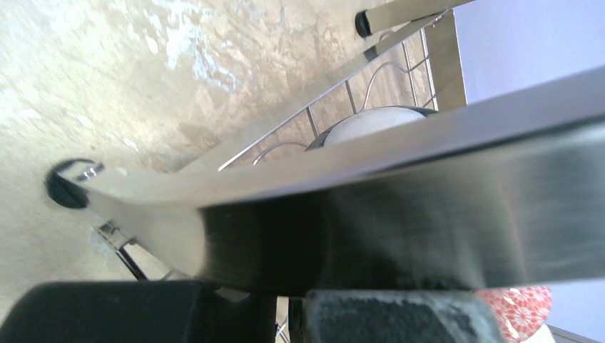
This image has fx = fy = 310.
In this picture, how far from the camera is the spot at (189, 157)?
0.180 metres, roughly.
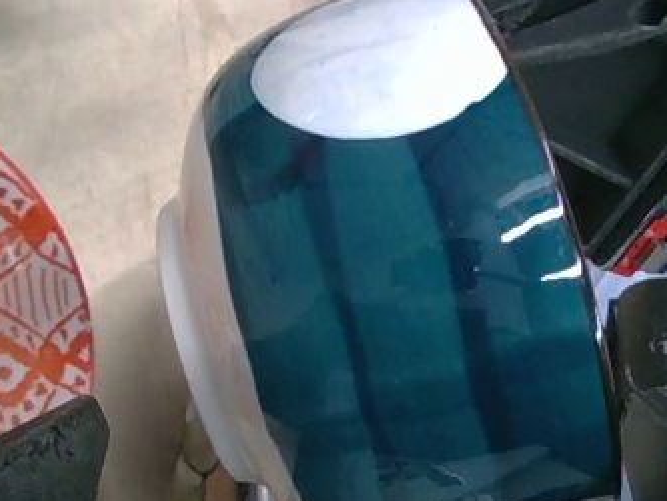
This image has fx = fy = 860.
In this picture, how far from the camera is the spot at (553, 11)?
0.206 metres, roughly.
